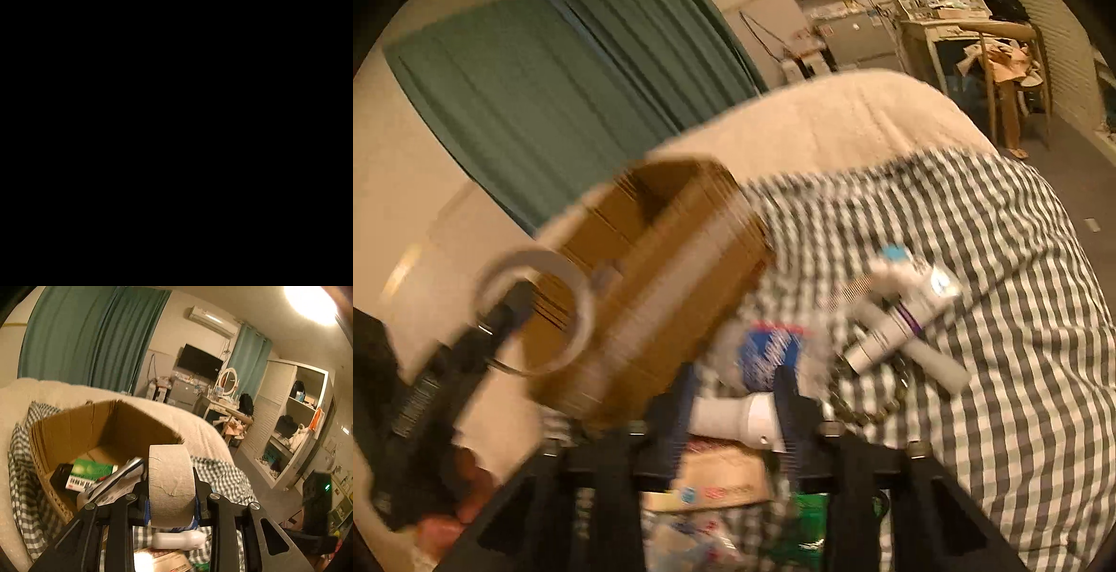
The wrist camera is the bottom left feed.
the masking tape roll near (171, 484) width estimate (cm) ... 3
